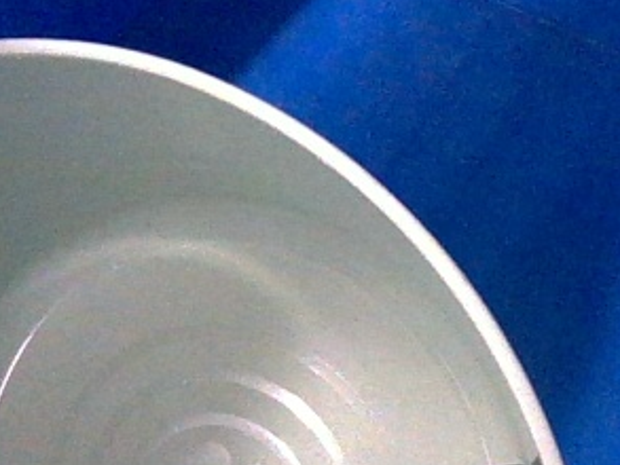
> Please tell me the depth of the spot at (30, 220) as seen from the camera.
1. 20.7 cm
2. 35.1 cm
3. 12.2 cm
3.
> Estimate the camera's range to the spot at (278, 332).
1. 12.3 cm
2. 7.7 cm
1.
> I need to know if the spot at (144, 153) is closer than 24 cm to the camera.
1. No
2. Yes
2.
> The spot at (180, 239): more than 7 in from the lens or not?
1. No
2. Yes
1.
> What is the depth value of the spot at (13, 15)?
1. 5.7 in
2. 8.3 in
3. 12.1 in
3.
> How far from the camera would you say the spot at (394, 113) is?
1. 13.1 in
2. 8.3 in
1.
